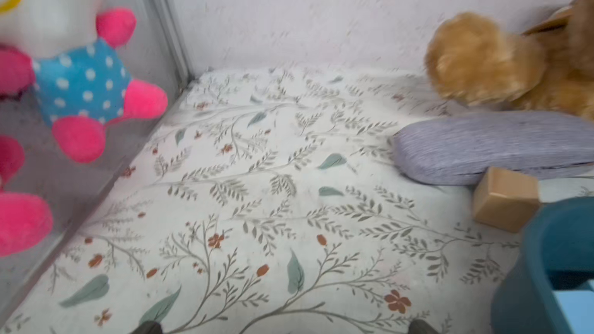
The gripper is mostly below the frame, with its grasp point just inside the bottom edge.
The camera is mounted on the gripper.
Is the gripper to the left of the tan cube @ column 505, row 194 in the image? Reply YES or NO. YES.
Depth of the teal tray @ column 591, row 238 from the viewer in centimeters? Around 13.1 centimeters.
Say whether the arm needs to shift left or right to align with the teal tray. Right.
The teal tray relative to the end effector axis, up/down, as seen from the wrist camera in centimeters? Up: 0.7 centimeters.
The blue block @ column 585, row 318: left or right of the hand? Right.
